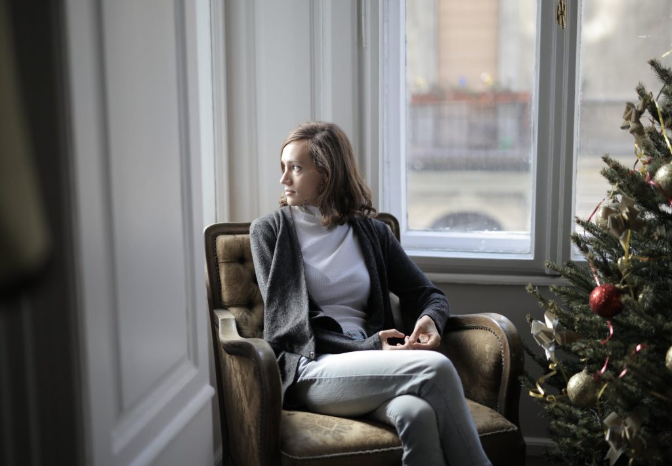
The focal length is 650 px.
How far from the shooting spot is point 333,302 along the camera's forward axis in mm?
1906

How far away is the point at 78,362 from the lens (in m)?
0.70

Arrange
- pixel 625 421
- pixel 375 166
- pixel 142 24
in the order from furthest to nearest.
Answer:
pixel 375 166, pixel 625 421, pixel 142 24

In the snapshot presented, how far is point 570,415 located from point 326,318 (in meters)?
0.67

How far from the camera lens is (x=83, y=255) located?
72 cm

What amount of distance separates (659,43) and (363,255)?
1.29 metres

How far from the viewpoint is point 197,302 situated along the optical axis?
1081 millimetres

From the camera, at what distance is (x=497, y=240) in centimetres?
253

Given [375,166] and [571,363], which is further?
[375,166]

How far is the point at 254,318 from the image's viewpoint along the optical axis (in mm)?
2002

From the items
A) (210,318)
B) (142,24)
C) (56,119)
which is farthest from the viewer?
(210,318)

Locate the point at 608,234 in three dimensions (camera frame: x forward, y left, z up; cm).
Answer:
(160, -67, 0)

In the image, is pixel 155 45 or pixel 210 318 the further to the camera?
pixel 210 318

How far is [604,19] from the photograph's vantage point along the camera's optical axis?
2299 millimetres

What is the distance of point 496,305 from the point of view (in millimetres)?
2445

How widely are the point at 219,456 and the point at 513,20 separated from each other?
1938 mm

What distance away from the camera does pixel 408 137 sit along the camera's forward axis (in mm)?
2557

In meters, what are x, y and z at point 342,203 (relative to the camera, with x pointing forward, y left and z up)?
(2.02, -0.02, 0.09)

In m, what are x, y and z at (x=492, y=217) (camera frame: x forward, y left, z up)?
(2.54, -0.61, 0.06)

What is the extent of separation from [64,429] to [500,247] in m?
2.07

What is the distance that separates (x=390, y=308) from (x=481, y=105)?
0.96 m

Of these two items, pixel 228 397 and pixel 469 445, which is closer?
pixel 469 445

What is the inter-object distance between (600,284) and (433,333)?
1.57 feet
